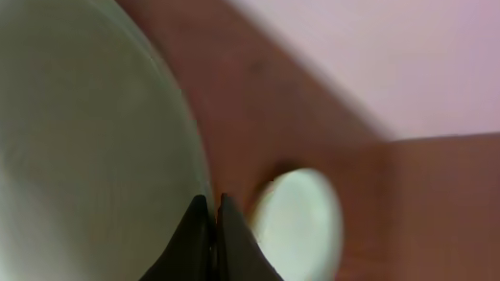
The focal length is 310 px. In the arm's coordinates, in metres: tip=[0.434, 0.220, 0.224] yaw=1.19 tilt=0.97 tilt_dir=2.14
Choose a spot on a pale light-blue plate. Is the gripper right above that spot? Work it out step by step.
Pale light-blue plate: at (50, 128)
Spot straight below the gripper: (163, 218)
Error right in the picture ≈ -0.037 m
Error up in the picture ≈ 0.033 m
Picture right, in the arm's axes = (cos(yaw), sin(yaw)) = (cos(1.19), sin(1.19)) = (0.372, 0.928)
Picture up, in the arm's axes = (-sin(yaw), cos(yaw)) = (-0.928, 0.372)
Move = error right × picture right + error up × picture up = -0.037 × (0.372, 0.928) + 0.033 × (-0.928, 0.372) = (-0.044, -0.022) m
Goal = tip + move = (0.434, 0.220) + (-0.044, -0.022) = (0.390, 0.198) m
Distance to move = √((-0.044)² + (-0.022)²) = 0.049 m
Lined up (within 0.02 m)? 0.049 ≥ 0.02, so no
